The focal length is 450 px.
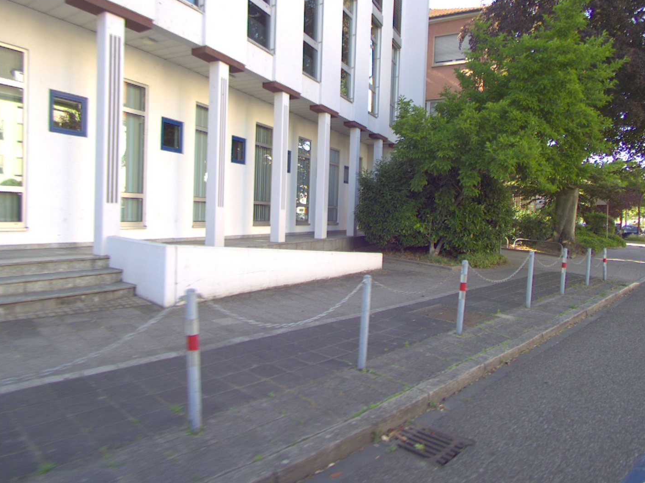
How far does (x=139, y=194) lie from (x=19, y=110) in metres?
2.45

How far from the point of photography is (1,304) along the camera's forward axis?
193 inches

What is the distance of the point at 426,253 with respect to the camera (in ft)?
45.2

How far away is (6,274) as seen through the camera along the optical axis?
18.0ft

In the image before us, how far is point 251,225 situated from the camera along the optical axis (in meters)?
12.1

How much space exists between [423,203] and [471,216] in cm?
138

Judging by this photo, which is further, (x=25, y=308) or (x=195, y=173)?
(x=195, y=173)

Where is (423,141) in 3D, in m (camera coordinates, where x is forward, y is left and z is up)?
(11.40, -2.52, 2.41)

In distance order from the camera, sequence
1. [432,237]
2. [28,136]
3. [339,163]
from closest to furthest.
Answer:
[28,136] < [432,237] < [339,163]

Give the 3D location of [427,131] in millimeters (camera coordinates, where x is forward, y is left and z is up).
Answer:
(11291, -2577, 2627)

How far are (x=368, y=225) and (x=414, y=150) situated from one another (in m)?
2.89

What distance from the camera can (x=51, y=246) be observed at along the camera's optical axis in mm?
7231

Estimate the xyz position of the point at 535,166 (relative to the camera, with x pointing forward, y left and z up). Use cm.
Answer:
(1085, -496, 170)

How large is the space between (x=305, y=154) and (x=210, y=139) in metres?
6.37

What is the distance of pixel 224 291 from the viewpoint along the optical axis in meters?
6.79

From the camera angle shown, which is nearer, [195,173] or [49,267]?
[49,267]

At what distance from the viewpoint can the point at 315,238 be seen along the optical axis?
12199 mm

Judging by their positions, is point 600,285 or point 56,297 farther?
point 600,285

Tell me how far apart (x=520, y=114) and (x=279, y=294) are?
7092 millimetres

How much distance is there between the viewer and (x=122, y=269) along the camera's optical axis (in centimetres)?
642

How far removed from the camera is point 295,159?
46.1 feet

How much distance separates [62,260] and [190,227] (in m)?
4.05

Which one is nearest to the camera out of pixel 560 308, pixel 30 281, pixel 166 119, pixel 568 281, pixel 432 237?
pixel 30 281
